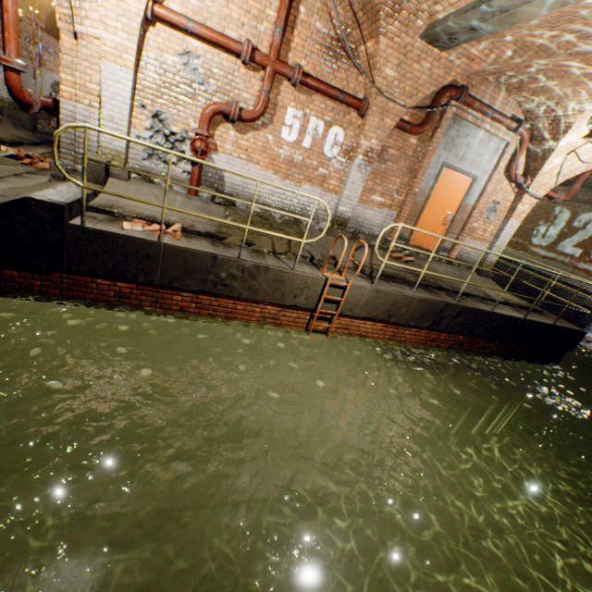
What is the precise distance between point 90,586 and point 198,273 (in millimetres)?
5181

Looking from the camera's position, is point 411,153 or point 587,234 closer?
point 411,153

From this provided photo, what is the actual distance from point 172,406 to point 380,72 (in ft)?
25.7

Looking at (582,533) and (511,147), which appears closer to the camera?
(511,147)

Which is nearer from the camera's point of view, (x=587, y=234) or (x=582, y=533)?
(x=582, y=533)

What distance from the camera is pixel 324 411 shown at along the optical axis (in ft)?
24.1

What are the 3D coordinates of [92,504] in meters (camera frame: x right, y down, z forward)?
(-3.68, 3.76, 5.34)

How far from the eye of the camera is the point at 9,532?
4.77 metres

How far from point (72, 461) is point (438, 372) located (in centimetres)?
839

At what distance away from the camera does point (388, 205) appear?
25.4 ft

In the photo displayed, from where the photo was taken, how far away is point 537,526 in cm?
826

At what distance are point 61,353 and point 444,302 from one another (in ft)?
24.7

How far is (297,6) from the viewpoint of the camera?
17.9 ft

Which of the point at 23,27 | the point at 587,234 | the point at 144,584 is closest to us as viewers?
the point at 144,584

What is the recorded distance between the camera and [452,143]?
7.32m

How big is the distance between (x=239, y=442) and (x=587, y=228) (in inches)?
743

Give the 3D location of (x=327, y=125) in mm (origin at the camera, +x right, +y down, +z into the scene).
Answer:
(699, -3739, 6484)

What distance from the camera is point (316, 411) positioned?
7.28m

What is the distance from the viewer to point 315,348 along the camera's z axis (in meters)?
6.35

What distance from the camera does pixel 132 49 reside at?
4.97m

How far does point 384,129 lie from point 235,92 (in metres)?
3.24

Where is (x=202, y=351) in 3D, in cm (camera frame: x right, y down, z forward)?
(-179, 105, 565)

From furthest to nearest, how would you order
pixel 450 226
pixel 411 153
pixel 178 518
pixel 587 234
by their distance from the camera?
pixel 587 234 → pixel 450 226 → pixel 411 153 → pixel 178 518
